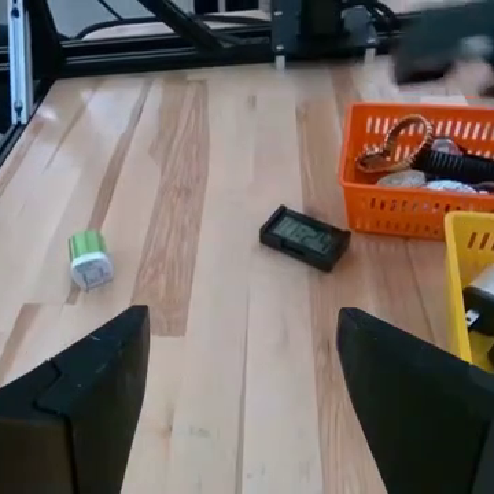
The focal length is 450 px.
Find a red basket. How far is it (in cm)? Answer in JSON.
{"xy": [401, 212], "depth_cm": 32.2}
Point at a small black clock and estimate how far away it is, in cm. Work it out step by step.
Location: (294, 233)
Edges: (265, 222), (341, 253)
Size in pixels = √((341 − 265)² + (253 − 222)²) = 82 px
True size ≈ 6.5 cm
Distance from the camera = focal length × true size / size in pixels = 450 × 6.5 / 82 = 35.7 cm
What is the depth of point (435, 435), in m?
0.07
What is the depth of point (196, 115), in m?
0.51
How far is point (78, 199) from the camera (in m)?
0.43
